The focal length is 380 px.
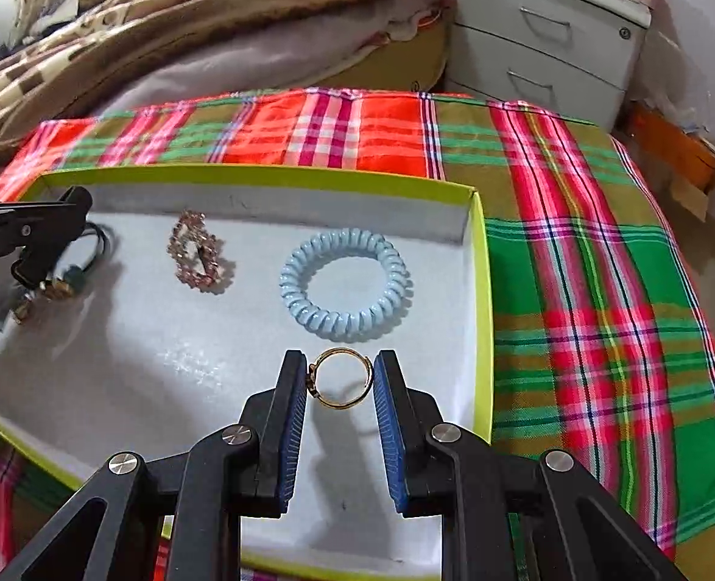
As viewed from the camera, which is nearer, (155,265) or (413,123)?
(155,265)

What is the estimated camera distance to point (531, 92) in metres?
0.626

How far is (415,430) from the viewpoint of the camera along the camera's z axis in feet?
0.275

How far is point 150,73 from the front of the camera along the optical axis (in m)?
0.374

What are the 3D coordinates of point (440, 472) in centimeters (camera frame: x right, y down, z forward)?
(1.8, 4.0, 7.3)

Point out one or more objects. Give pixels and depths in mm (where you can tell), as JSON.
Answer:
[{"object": "ring", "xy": [341, 376]}, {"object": "box", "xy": [480, 287], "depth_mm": 135}]

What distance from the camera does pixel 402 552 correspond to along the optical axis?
0.107m

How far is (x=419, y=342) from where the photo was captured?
15.0cm

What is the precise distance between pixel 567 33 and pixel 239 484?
77.4 cm

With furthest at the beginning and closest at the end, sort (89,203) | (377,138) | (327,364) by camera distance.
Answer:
(377,138) → (89,203) → (327,364)

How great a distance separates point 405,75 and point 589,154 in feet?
1.872

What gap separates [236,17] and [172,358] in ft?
1.632

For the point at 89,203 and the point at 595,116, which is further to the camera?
the point at 595,116

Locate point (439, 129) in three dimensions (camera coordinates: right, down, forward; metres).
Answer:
(0.056, -0.106, 0.229)

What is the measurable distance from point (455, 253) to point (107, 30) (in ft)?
3.322

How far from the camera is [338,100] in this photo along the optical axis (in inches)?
9.67

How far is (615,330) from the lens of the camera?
0.148 m

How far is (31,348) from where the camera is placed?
14.3cm
